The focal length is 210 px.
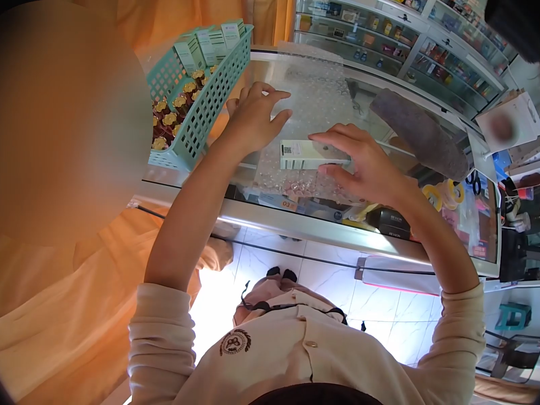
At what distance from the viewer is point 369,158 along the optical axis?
0.705 feet

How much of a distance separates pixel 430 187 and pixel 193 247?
1.936ft

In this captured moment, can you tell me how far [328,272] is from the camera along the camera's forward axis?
122.6 cm

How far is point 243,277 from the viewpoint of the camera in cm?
120.4

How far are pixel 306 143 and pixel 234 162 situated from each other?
0.320 feet

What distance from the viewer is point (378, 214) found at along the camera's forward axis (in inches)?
16.50

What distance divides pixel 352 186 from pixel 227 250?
1054 millimetres

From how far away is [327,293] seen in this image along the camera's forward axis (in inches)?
46.49

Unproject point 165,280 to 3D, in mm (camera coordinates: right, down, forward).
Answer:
(-135, 96, 227)

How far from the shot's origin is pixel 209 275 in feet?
3.580

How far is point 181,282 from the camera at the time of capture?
242mm

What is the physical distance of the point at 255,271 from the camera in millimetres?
1212

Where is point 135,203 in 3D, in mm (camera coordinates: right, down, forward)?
(-233, -3, 304)

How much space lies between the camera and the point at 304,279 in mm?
1211

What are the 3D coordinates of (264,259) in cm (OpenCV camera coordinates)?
(-3.4, 35.2, 124.6)

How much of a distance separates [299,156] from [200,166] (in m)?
0.125
